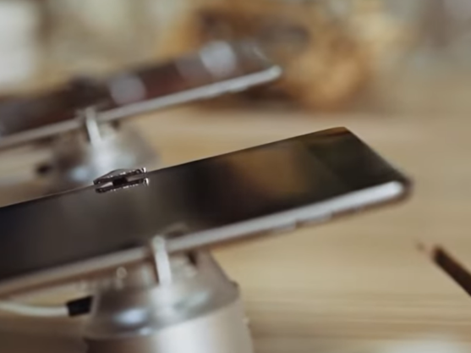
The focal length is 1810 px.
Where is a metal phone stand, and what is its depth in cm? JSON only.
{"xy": [170, 315], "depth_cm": 43.3}
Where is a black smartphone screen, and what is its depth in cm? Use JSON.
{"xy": [60, 230], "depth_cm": 42.6}
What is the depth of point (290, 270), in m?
0.540
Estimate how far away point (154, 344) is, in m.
0.434
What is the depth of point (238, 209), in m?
0.417
